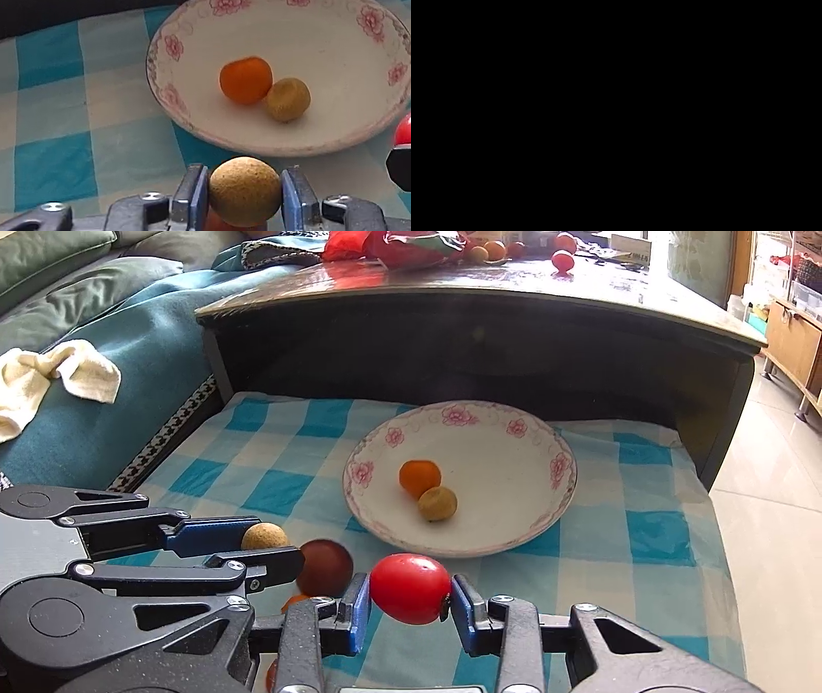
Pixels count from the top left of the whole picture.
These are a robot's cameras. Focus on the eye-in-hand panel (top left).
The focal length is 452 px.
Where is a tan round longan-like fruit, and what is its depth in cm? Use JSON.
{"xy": [288, 99], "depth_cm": 27.6}
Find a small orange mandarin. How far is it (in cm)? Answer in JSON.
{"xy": [245, 79], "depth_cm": 28.5}
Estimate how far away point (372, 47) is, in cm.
32.4
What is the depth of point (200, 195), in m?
0.120
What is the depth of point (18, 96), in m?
0.315
